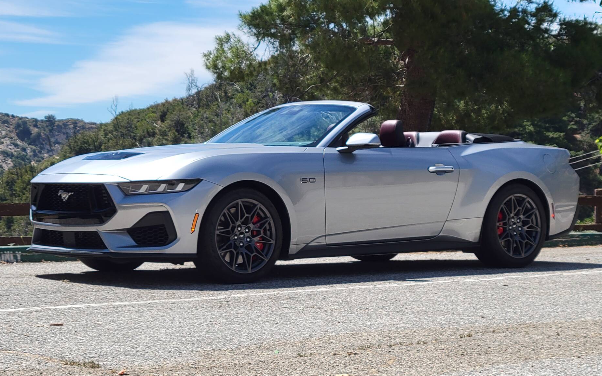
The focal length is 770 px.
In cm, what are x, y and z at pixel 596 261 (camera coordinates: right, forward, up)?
(366, 956, -91)

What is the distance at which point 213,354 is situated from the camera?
4.04 m

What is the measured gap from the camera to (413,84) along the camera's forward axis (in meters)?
16.5

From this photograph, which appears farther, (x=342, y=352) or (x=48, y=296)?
(x=48, y=296)

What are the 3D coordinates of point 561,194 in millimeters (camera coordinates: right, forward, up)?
(2840, 8414, -73)

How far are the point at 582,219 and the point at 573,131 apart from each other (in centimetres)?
1202

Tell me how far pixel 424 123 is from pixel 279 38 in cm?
380

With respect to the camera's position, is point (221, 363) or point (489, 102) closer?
point (221, 363)

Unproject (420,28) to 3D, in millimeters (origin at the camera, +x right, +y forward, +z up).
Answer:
(2471, 16007, 3300)

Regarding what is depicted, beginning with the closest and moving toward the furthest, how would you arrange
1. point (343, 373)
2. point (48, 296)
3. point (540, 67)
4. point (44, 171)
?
point (343, 373) → point (48, 296) → point (44, 171) → point (540, 67)

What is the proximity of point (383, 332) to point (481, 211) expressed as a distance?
351cm

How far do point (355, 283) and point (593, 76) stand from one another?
1343 centimetres

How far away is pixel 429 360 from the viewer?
4.00m

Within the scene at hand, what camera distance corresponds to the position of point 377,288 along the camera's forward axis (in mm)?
6351

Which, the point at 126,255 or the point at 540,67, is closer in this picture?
the point at 126,255

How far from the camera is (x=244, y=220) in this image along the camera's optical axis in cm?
637

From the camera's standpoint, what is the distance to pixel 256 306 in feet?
17.7

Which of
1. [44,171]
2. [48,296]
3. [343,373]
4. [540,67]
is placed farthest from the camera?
[540,67]

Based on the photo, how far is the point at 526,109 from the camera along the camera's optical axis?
55.5 ft

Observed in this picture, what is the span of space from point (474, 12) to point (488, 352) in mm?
12915

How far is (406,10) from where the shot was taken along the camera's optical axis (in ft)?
52.2

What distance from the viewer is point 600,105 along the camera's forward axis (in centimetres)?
1849

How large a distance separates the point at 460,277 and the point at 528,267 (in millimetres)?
1324
